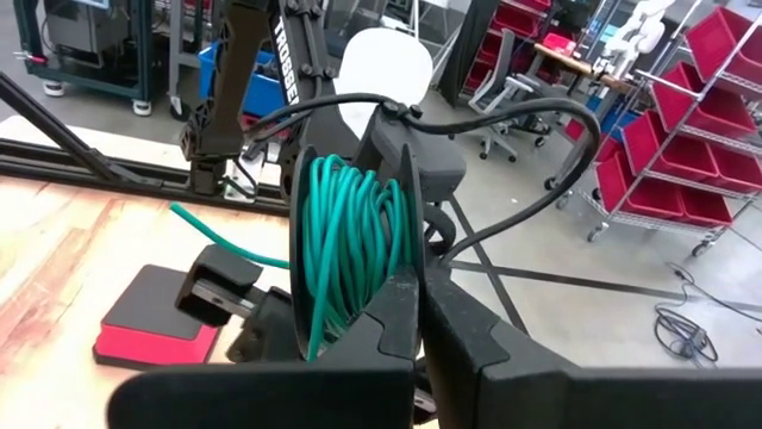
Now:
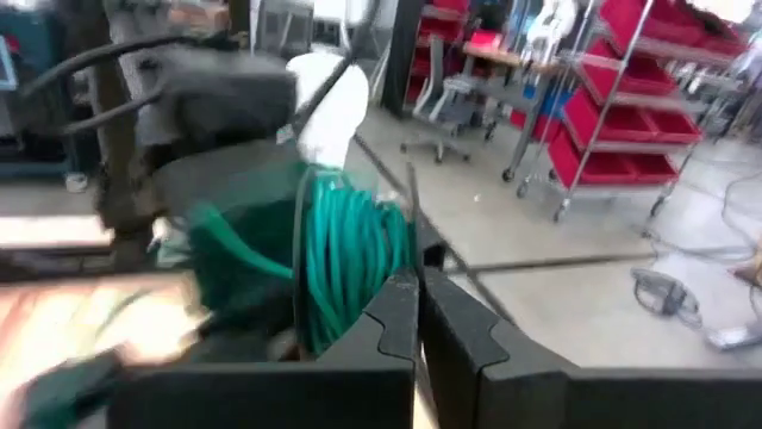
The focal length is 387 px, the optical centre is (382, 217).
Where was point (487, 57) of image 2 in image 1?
[557, 60]
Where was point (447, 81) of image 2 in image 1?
[510, 77]
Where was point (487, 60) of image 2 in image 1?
[557, 63]
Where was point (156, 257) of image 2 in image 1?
[223, 193]
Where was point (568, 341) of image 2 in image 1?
[575, 359]
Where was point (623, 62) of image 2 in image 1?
[701, 93]
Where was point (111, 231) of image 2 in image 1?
[190, 161]
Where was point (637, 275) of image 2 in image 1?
[660, 313]
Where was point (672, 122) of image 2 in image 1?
[738, 166]
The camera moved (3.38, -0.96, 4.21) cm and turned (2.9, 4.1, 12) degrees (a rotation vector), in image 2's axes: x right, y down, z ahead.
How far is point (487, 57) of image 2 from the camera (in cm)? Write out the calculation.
Match in image 1: (557, 60)
Lens distortion: small
With the camera's turn undone = (557, 60) rotated by (-2.9, -4.1, -12) degrees = (489, 58)
Shift in x = 489 - 487 = 2 px, too small to triangulate
Depth by eye: about 369.9 cm
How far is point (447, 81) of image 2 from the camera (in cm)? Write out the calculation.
Match in image 1: (510, 77)
Lens distortion: small
With the camera's turn undone = (510, 77) rotated by (-2.9, -4.1, -12) degrees = (450, 81)
Shift in x = 450 - 447 = 3 px, too small to triangulate
Depth by eye: about 343.7 cm
